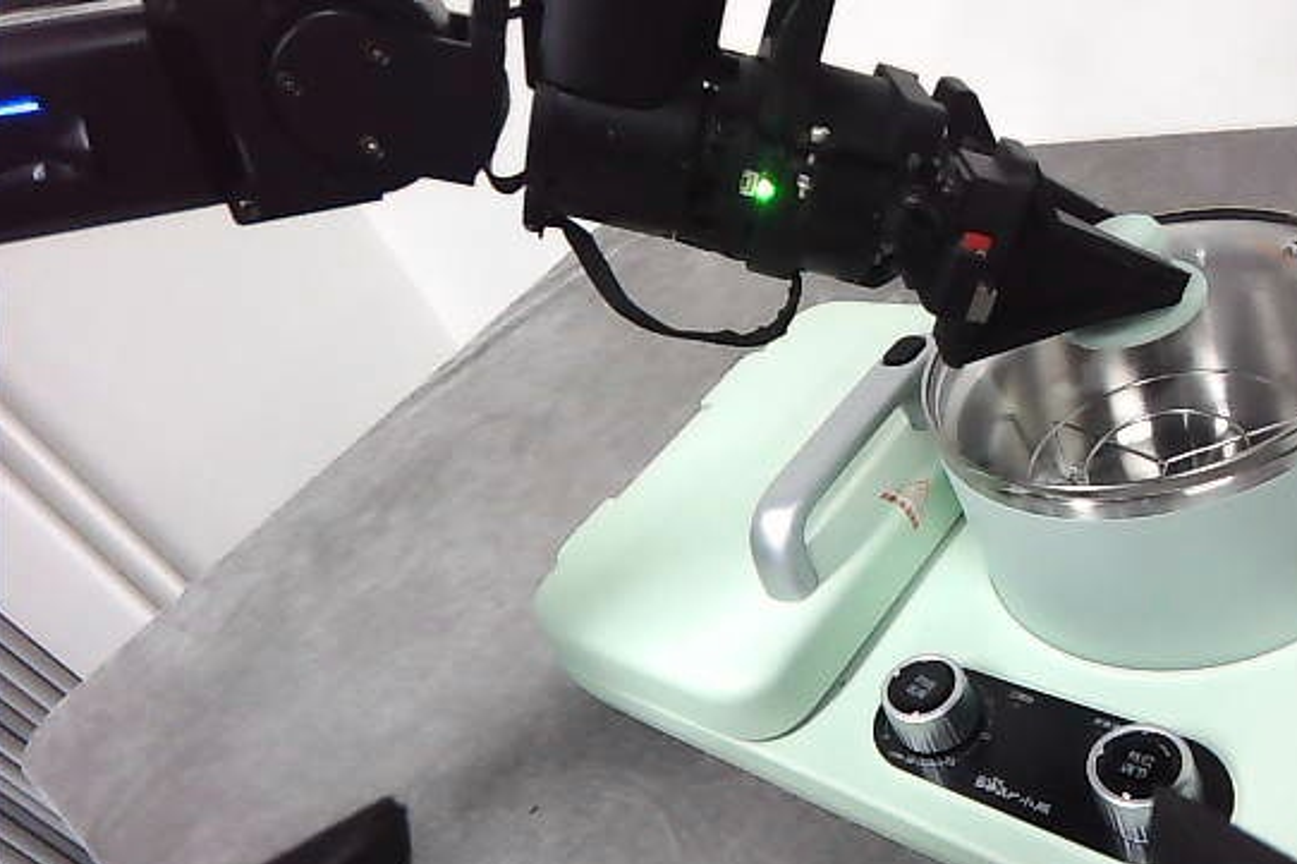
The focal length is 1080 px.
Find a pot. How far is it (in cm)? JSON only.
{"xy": [1180, 489], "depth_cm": 33.2}
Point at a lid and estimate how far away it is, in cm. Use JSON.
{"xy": [1149, 412], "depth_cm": 40.2}
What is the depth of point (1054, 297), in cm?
35.5
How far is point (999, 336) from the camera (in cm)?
36.3
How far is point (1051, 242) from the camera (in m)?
0.34
